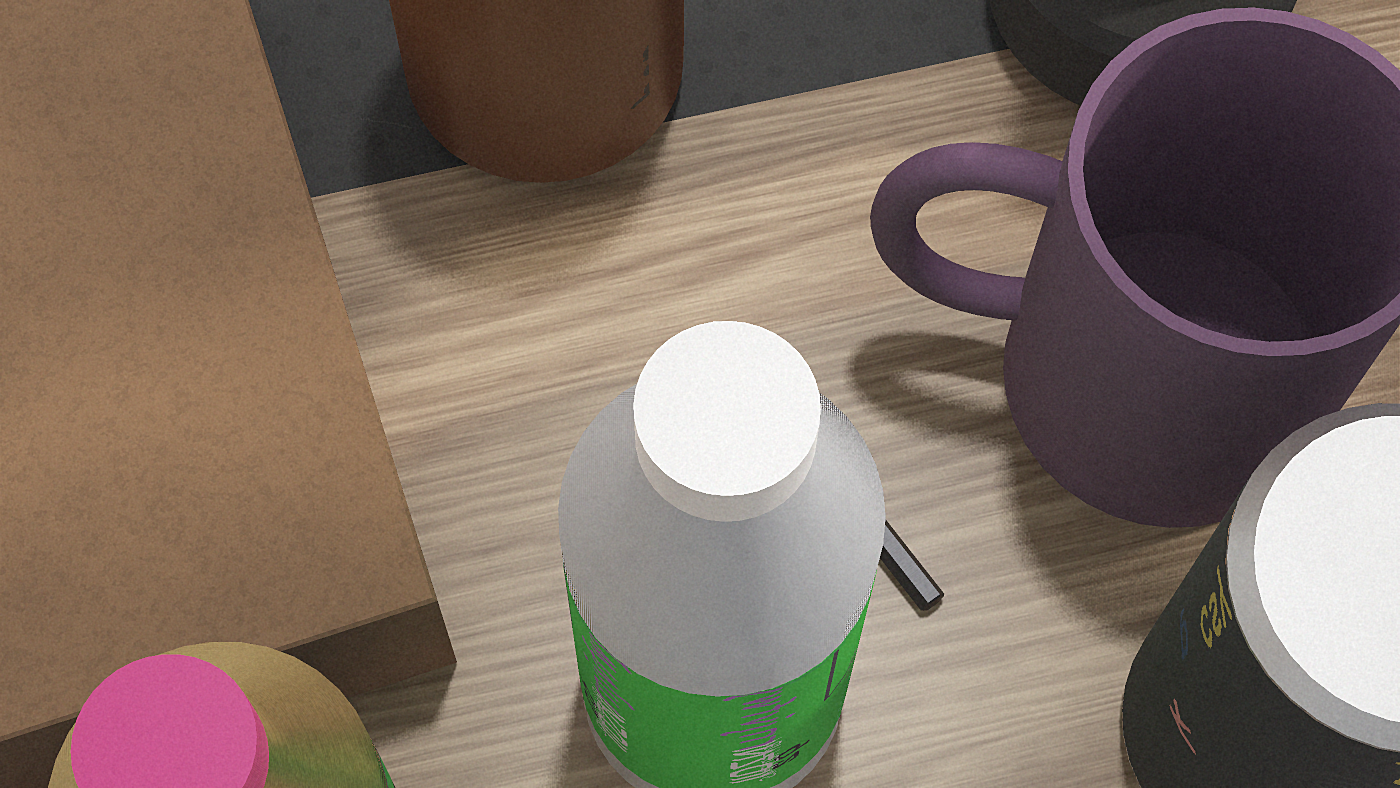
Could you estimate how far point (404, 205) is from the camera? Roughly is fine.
601 millimeters

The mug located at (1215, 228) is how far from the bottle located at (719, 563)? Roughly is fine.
221 millimeters

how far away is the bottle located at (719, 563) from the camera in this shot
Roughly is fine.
416 millimeters

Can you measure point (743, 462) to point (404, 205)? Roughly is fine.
230 millimeters

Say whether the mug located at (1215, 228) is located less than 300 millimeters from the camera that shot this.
nope

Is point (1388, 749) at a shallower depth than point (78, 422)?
yep

